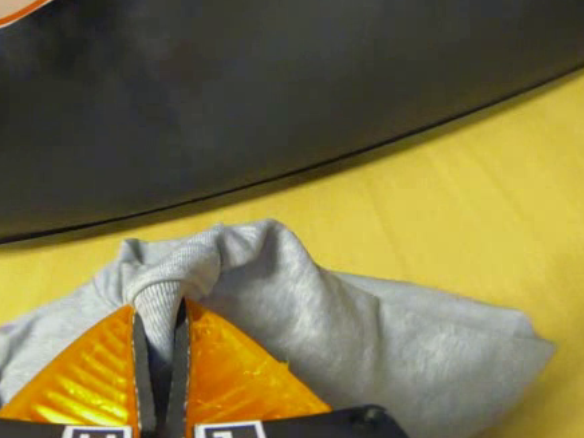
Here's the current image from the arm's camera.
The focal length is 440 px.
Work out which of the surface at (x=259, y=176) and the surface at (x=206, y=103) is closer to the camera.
The surface at (x=206, y=103).
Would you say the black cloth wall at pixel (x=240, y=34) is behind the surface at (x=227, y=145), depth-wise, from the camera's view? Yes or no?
No.
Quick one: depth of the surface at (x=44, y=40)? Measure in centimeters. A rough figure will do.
Approx. 34 cm.
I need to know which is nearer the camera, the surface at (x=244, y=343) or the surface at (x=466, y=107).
The surface at (x=244, y=343).
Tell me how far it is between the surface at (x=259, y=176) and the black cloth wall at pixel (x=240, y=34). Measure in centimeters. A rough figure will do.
Approx. 21 cm.
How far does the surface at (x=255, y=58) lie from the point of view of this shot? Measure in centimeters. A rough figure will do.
Approx. 42 cm.
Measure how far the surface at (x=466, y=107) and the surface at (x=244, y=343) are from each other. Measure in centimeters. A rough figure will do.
Approx. 52 cm.
